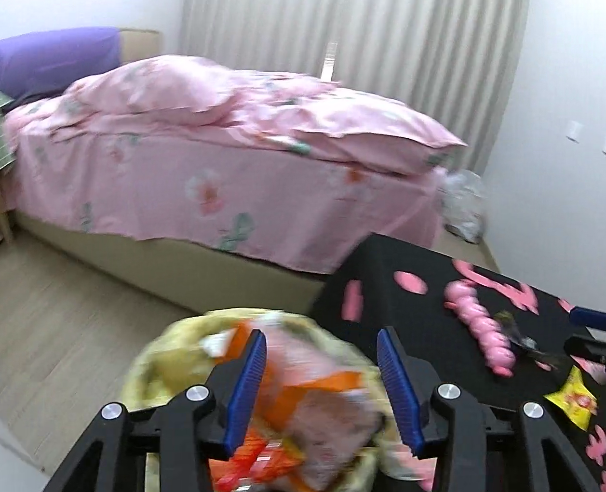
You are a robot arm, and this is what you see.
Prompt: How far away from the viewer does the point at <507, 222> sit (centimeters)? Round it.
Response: Roughly 144 centimeters

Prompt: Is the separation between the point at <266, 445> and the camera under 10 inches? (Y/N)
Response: Y

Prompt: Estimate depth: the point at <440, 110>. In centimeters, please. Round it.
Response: Roughly 191 centimeters

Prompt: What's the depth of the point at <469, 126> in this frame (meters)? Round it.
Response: Roughly 1.90 meters

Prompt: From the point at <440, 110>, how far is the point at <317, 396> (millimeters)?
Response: Roughly 2309 millimeters

